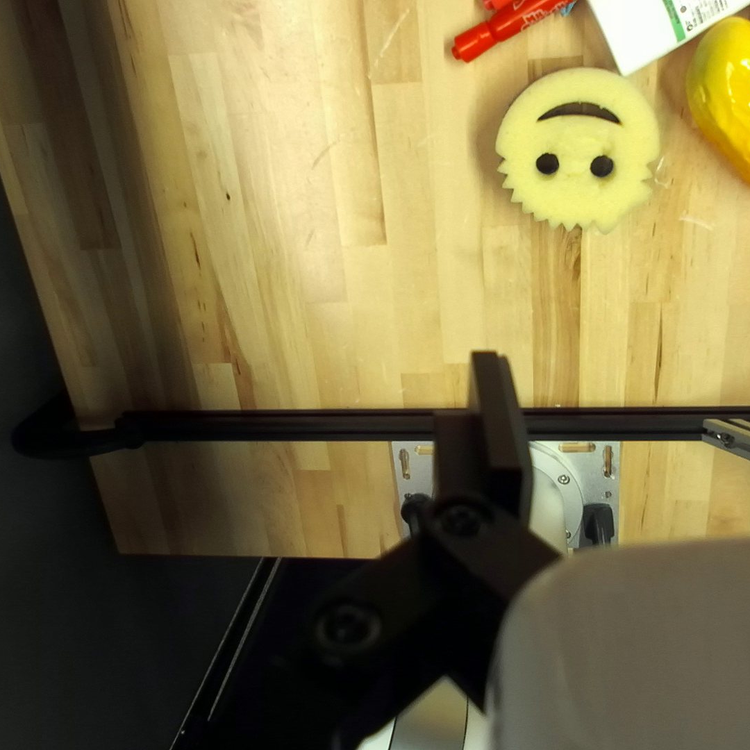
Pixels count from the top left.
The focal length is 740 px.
1. Ignore everything else; how wide is the smiley sponge at 578,134? Roughly is fine.
10 cm.
2. depth from camera for the smiley sponge at 578,134
Roughly is fine.
47 cm.
